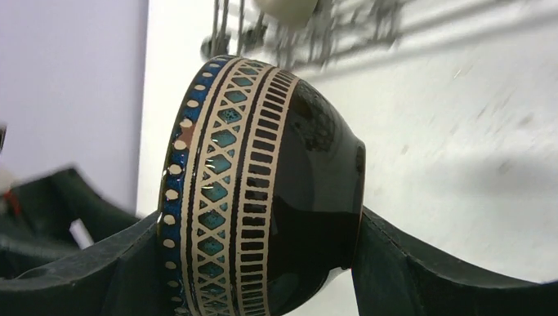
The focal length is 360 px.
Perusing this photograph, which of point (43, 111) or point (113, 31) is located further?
point (113, 31)

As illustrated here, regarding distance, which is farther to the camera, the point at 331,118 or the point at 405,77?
the point at 405,77

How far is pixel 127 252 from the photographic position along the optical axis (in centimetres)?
8.7

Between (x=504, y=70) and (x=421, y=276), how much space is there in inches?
9.56

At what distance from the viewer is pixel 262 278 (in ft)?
0.347

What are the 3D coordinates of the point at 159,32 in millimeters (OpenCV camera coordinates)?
(-252, -266, 745)

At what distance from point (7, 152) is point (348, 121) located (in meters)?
0.628

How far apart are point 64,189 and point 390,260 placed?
0.984 ft

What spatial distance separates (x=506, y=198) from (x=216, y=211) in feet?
0.765

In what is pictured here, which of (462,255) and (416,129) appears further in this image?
(416,129)

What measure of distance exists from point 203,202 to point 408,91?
26.2 centimetres

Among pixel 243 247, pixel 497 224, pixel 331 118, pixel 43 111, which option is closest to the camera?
pixel 243 247

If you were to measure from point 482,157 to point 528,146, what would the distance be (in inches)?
1.15

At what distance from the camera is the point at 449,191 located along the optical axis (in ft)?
0.912

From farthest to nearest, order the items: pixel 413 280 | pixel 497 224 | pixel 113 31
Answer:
1. pixel 113 31
2. pixel 497 224
3. pixel 413 280

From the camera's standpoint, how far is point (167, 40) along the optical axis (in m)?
0.716

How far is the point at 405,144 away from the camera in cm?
31.0

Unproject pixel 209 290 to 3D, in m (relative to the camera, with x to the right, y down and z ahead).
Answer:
(-0.021, 0.039, 0.105)

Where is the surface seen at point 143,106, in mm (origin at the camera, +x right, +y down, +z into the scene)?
(-301, -114, 781)

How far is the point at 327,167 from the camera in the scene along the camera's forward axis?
0.375 feet

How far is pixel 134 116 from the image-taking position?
784 mm

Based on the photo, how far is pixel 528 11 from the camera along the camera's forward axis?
0.814ft

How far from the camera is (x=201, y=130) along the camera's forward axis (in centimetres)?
10.2
